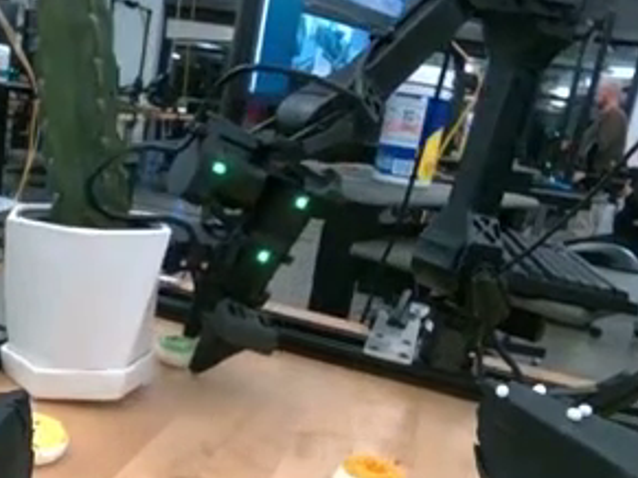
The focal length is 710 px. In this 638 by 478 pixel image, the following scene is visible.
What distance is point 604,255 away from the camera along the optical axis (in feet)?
4.279

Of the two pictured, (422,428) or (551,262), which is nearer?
(422,428)

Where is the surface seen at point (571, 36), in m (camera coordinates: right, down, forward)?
(0.220, -0.181, 0.700)

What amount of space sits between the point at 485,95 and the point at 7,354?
0.509 metres

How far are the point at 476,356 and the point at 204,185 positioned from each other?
0.356 meters

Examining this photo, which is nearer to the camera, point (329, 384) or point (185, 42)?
point (329, 384)

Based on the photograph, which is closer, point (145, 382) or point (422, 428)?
point (145, 382)

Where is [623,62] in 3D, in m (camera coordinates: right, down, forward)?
(2.007, -1.180, 5.321)

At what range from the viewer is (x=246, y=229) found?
0.628 metres

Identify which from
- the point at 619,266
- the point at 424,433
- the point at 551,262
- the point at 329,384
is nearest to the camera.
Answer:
the point at 424,433

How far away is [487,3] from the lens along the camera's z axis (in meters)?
0.668

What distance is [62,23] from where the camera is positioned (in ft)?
1.710

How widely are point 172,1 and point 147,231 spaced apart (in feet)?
15.984

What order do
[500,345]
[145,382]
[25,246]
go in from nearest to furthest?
[25,246] → [145,382] → [500,345]

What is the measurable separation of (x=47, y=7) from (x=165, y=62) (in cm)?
455.6

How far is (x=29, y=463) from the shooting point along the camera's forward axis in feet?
0.316

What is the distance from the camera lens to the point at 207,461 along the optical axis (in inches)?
19.80

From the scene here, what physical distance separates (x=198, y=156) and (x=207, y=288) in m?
0.129

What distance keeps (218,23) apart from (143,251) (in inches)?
189.48

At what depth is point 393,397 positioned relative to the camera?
0.710 metres

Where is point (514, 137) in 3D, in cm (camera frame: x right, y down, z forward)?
(18.1, -9.6, 73.4)

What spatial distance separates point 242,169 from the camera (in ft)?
1.925

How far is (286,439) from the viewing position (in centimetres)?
56.9
